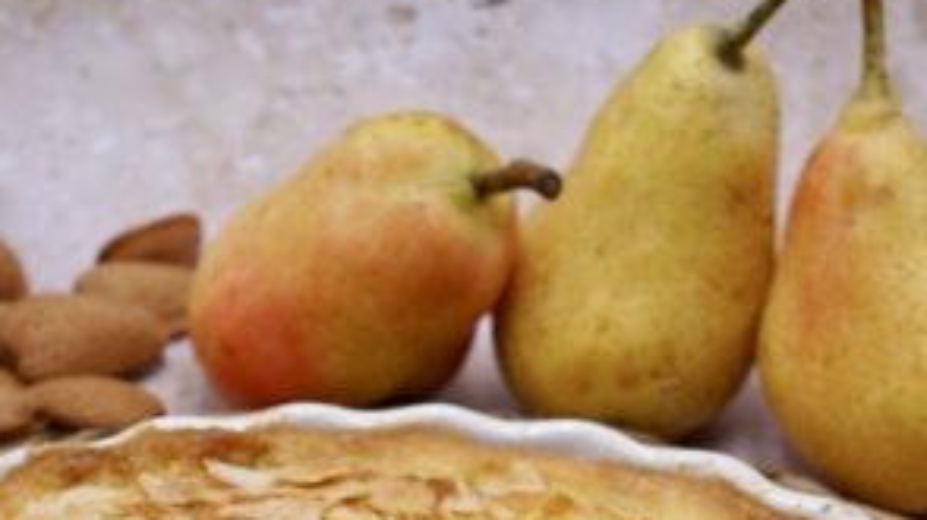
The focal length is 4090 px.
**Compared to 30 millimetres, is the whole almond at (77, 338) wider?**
no

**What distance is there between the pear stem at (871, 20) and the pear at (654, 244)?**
49 millimetres

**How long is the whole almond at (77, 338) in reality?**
28 millimetres

